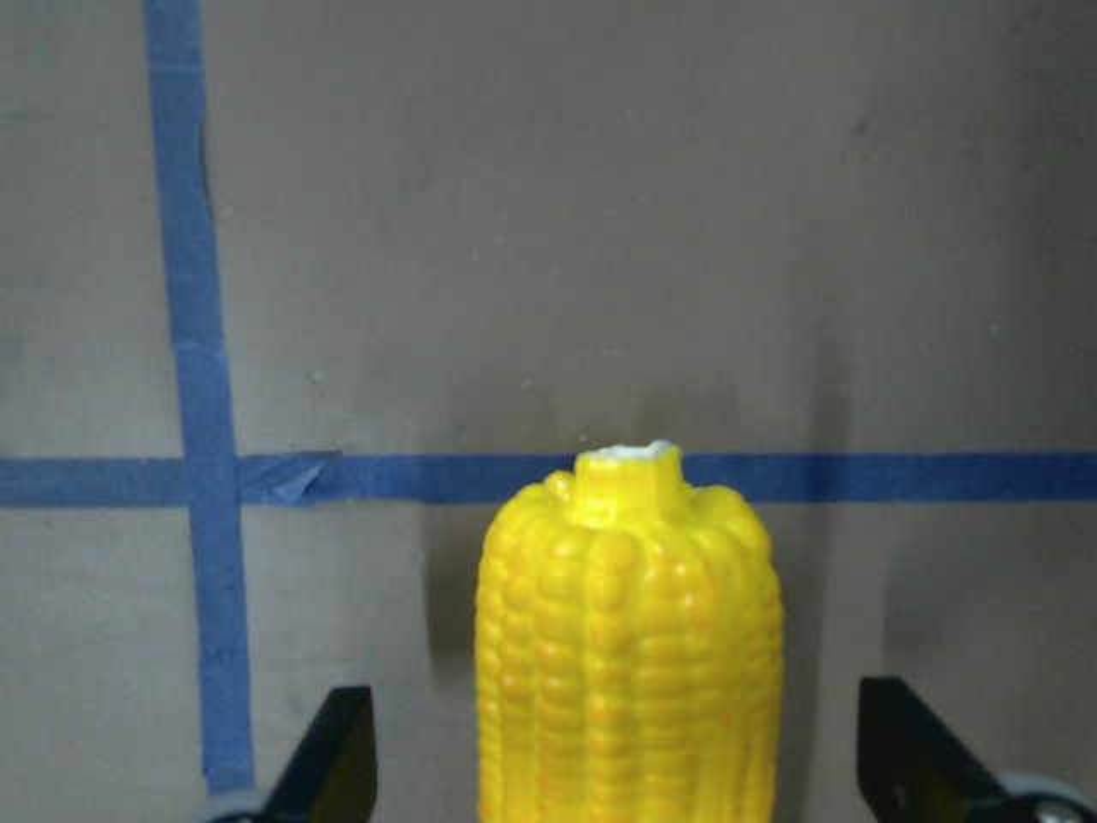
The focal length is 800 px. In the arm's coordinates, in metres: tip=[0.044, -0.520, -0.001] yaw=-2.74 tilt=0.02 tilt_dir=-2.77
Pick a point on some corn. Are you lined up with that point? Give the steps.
Corn: at (629, 652)
Going straight down, the gripper lands at: (611, 700)
Error right in the picture: about 0.000 m
Error up in the picture: about 0.027 m
Picture right, in the arm's axes = (cos(yaw), sin(yaw)) = (cos(-2.74), sin(-2.74)) = (-0.920, -0.391)
Picture up, in the arm's axes = (-sin(yaw), cos(yaw)) = (0.391, -0.920)
Move = error right * picture right + error up * picture up = 0.000 * (-0.920, -0.391) + 0.027 * (0.391, -0.920) = (0.011, -0.025) m
New position = tip + move = (0.044, -0.520) + (0.011, -0.025) = (0.055, -0.545) m
Length of the move = sqrt(0.011^2 + (-0.025)^2) = 0.027 m
Lined up (within 0.02 m)? 0.027 >= 0.02, so no
